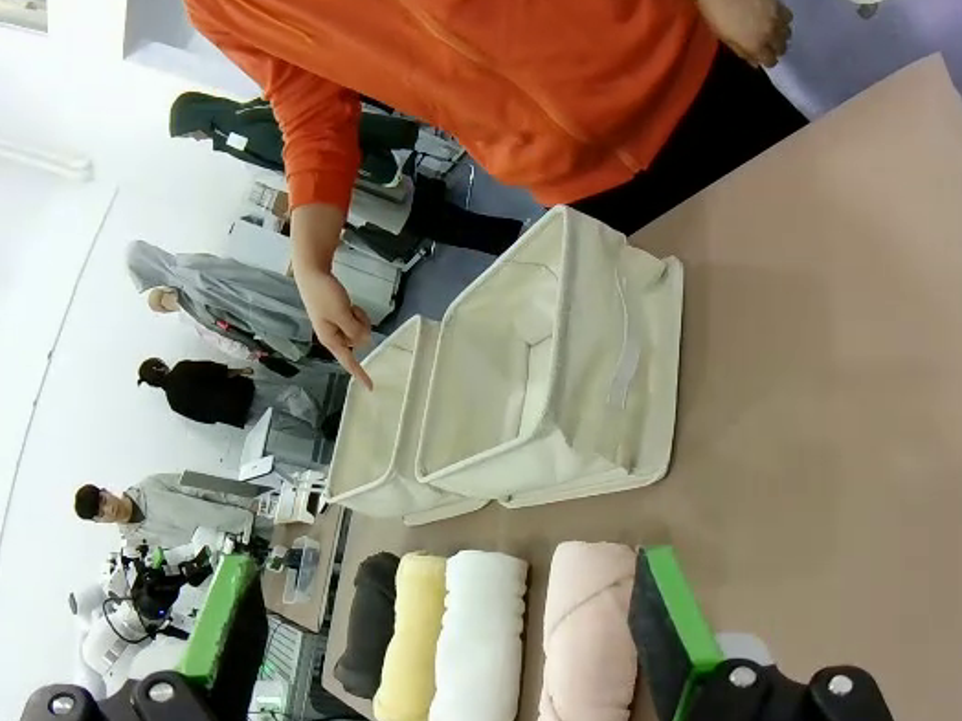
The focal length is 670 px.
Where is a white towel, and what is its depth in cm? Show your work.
Pixel: (478, 663)
Opposite edges: (438, 652), (520, 661)
Size in the image = √((520 − 438)² + (661 − 652)²) = 82 px
Physical size ≈ 8.1 cm
Depth = focal length × physical size / size in the image = 670 × 8.1 / 82 = 66.2 cm
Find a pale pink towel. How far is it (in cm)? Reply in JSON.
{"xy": [592, 663], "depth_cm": 47.4}
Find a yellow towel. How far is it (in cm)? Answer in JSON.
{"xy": [404, 696], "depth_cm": 72.3}
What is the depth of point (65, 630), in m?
4.146
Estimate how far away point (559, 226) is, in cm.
58.7
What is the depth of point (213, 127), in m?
2.405
